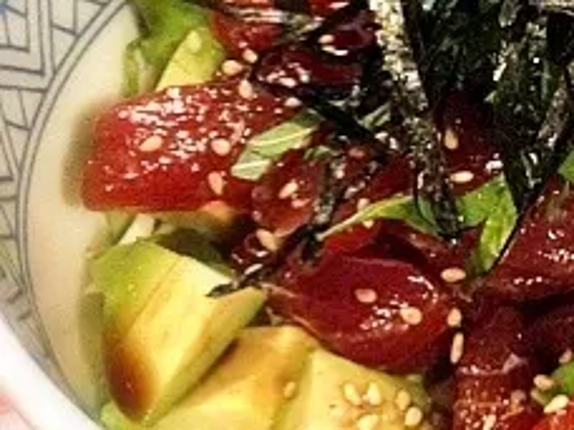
(1) Based on this photo, what's the distance between point (x=258, y=26) and the avocado chunk seen at (x=222, y=408)? In centimetres, please. A rough figure will do. Answer in a sentence.
Solution: Point (x=258, y=26) and the avocado chunk seen at (x=222, y=408) are 6 cm apart.
(2) Depth reading at point (x=547, y=104)? In centimetres, please. A rough figure will do. Answer in a sentence.
Solution: The distance between the lens and point (x=547, y=104) is 32 cm.
(3) Give me the range from the camera to the red tuna sashimi seen at (x=174, y=147). In centimetres, please. A rough figure will do. Answer in a sentence.
Solution: The camera depth at the red tuna sashimi seen at (x=174, y=147) is 33 cm.
(4) The avocado chunk seen at (x=222, y=408) is less than 22 cm from camera, true? Write 1 for yes and 0 for no.
Solution: 0
